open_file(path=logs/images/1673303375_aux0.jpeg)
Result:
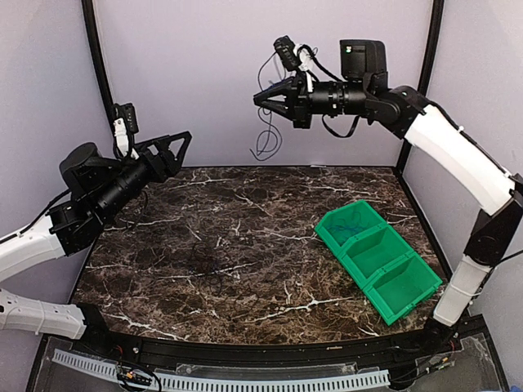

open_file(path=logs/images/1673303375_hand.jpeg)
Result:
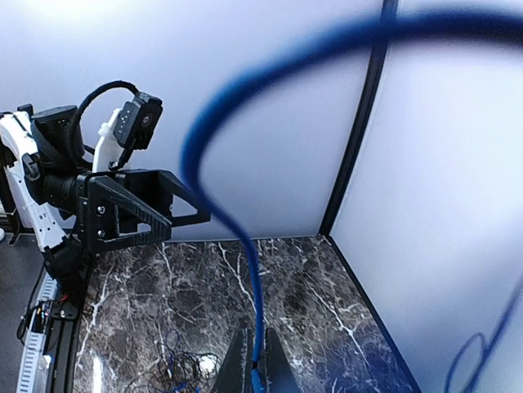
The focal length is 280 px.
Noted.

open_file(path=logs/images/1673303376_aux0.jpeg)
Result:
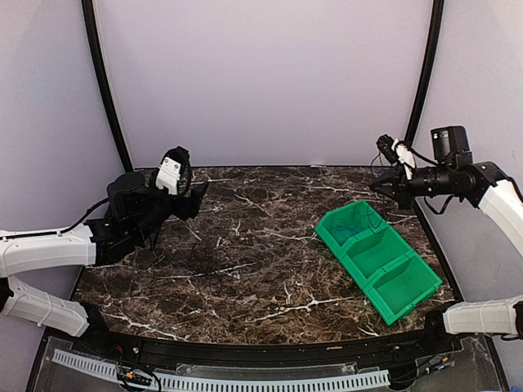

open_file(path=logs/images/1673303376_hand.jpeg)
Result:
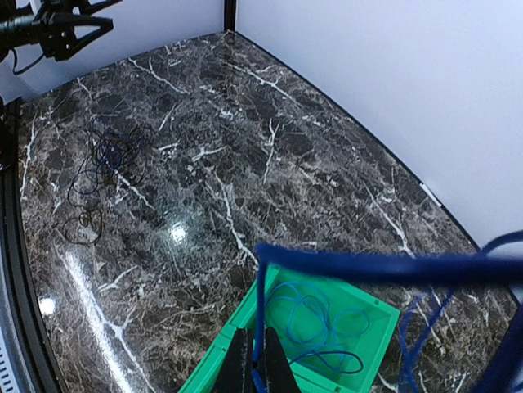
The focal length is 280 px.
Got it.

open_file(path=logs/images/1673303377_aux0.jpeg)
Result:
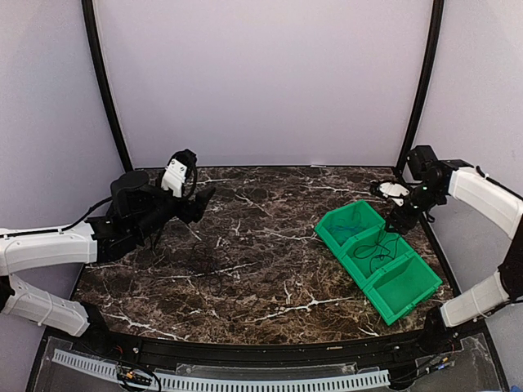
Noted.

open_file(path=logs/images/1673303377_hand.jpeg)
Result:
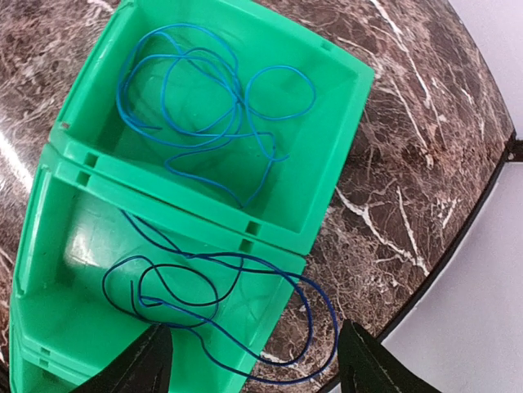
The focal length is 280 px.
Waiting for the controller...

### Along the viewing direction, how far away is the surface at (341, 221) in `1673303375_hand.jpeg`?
34.3 inches

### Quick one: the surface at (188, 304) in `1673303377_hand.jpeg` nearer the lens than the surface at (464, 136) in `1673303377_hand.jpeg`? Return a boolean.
True

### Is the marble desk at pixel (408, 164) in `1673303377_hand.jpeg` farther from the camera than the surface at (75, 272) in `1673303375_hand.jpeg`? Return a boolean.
False

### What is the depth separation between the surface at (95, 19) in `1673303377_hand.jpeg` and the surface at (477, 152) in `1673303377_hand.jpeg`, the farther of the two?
3.9 inches

